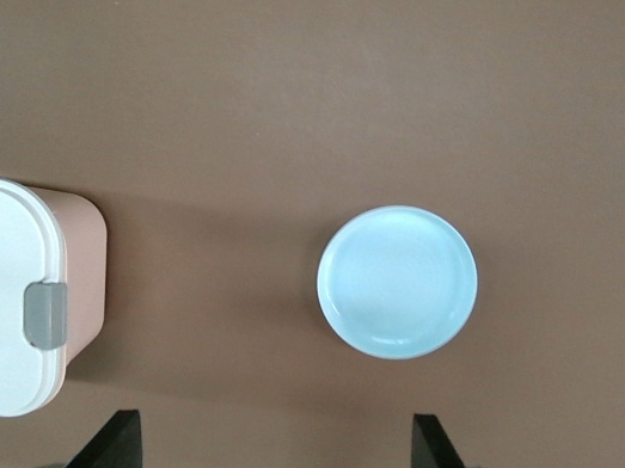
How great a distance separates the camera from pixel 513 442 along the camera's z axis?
0.578 m

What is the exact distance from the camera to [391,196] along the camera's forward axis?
538mm

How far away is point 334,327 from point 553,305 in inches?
10.35

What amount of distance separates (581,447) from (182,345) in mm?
527

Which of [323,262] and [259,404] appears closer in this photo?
[323,262]

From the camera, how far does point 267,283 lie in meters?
0.568

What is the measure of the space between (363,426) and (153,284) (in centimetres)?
32.7

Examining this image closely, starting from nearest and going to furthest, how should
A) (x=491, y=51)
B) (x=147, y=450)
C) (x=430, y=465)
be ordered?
1. (x=430, y=465)
2. (x=491, y=51)
3. (x=147, y=450)

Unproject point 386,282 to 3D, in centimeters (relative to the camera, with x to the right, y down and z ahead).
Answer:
(8.8, 5.8, 55.0)

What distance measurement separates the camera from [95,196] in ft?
1.855

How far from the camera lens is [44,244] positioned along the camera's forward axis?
421 mm

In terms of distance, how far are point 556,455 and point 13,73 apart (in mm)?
817

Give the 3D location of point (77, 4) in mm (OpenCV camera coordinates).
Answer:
(-266, -260, 530)

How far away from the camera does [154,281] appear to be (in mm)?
579

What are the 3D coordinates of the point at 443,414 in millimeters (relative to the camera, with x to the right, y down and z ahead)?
(168, 231, 578)

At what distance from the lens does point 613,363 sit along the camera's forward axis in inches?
21.67

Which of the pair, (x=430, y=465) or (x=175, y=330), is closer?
(x=430, y=465)

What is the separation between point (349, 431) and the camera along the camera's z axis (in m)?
0.593

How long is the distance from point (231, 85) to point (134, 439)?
0.454 meters

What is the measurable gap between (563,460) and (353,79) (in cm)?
54.2

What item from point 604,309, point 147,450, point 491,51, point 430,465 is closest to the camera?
point 430,465

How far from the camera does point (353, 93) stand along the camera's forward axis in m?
0.522
